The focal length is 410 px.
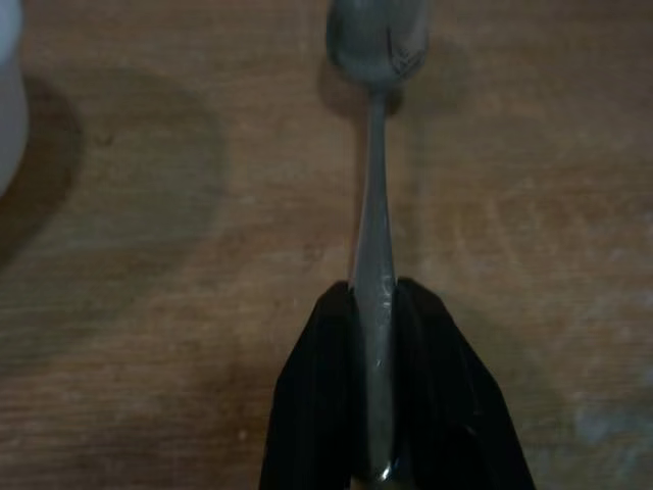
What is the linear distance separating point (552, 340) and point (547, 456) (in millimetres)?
30

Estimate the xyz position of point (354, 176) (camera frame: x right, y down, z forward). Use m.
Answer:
(0.009, -0.021, 0.136)

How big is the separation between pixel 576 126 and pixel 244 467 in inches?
6.36

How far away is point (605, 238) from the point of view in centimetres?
12.9

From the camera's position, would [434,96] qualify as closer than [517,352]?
No

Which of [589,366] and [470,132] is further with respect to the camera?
[470,132]

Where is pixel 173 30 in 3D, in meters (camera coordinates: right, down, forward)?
(-0.068, -0.093, 0.182)

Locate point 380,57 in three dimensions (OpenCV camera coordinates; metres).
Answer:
(0.016, -0.057, 0.128)

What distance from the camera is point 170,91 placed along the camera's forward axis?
161 mm

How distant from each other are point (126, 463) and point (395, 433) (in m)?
0.064

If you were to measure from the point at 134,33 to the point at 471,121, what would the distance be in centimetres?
14.9

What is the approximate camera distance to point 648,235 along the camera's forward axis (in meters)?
0.130

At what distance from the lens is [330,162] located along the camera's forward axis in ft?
0.463

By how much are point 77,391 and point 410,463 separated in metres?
0.082

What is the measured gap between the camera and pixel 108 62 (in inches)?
6.67

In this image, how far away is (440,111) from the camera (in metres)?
0.156

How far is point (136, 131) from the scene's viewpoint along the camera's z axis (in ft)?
0.488

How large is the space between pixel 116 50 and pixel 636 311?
8.29 inches

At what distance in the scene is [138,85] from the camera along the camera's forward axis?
0.532 feet

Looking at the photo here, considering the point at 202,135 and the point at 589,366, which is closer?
the point at 589,366

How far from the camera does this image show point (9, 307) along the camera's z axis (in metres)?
0.112
